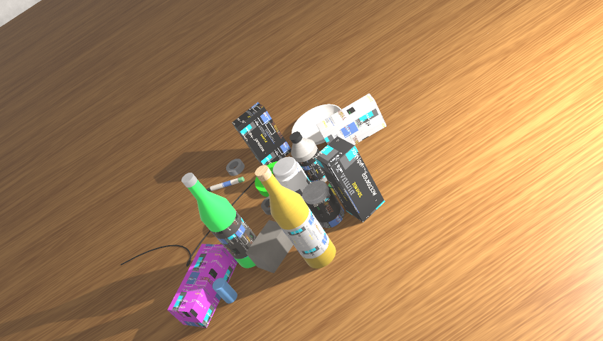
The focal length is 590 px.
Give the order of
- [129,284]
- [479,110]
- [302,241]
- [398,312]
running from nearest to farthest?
[398,312] < [302,241] < [479,110] < [129,284]

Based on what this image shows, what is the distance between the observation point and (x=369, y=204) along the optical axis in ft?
4.578

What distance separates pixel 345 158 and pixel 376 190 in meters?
0.139

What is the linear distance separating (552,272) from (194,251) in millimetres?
904

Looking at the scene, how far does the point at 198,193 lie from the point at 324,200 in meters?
0.290

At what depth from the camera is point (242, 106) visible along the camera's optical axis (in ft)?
6.596

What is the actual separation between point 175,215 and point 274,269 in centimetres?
46.7

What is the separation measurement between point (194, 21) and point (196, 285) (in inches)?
64.24

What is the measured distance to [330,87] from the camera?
185.6 cm

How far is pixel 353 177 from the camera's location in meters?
1.334

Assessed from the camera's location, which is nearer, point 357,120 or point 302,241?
point 302,241

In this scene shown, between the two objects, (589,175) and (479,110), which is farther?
(479,110)

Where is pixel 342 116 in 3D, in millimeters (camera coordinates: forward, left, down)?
(1559, -108, -141)

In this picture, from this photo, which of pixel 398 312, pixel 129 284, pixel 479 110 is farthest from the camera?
pixel 129 284

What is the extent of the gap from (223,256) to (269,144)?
37.2 cm

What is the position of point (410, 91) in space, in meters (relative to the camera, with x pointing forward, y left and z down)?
(1.666, -0.307, -0.221)

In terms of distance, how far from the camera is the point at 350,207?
139.2cm

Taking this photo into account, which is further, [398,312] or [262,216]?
[262,216]

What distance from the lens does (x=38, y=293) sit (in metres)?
1.787

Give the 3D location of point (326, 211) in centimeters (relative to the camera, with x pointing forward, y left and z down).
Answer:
(139.6, -6.0, 9.6)

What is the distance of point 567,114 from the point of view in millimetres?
1360

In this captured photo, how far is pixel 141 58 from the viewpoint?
8.793 feet

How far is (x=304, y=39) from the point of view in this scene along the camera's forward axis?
2140mm
